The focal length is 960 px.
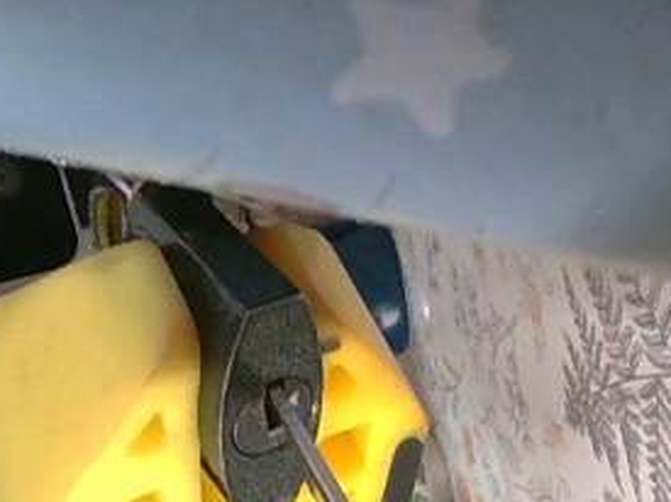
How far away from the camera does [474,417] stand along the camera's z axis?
0.414 meters

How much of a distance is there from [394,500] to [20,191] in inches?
4.01

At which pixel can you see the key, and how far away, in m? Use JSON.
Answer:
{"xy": [320, 493], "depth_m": 0.114}

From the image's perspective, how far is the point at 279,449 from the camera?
0.110m

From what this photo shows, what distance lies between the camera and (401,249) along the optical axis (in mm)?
516

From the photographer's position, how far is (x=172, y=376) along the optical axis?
0.102 meters

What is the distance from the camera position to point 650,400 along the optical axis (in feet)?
0.700

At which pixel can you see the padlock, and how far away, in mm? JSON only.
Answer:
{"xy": [254, 395], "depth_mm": 104}

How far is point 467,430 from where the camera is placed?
43.9 cm

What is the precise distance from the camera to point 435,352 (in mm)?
476

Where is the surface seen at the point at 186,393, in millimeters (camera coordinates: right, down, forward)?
(-16, 15, 104)

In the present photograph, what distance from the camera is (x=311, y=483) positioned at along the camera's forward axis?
11.5 cm

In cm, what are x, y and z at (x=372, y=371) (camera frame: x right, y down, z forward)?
(0.5, 1.5, 11.9)
